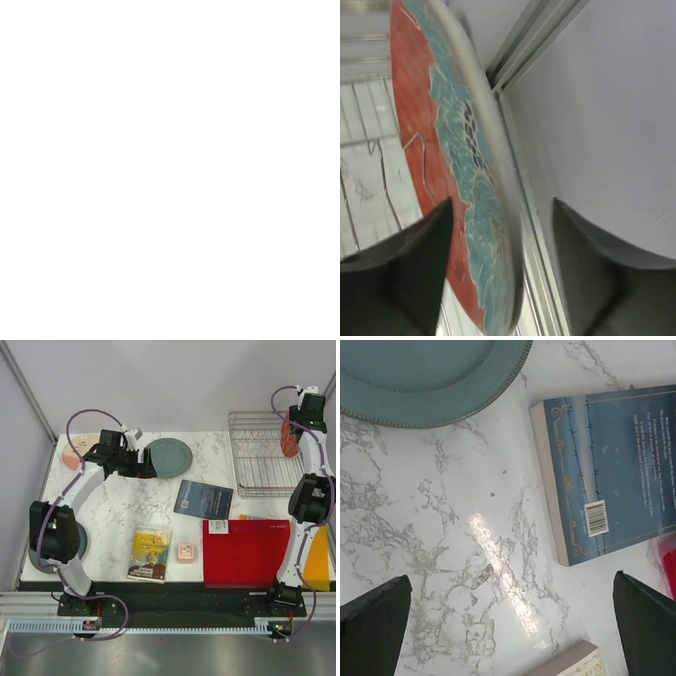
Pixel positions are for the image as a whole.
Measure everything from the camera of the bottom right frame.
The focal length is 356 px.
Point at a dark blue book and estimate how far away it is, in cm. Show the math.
Pixel: (635, 465)
Edges: (622, 391), (651, 538)
Span in pixels = √((651 − 622)² + (538 − 391)²) = 150 px
True span ≈ 14.4 cm
Distance from the camera = focal length × true span / span in pixels = 356 × 14.4 / 150 = 34.2 cm
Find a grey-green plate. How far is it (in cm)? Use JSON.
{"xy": [391, 366], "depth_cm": 26.4}
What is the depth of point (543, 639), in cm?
33.7
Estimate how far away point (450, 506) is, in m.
0.292
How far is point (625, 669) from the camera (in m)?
0.380
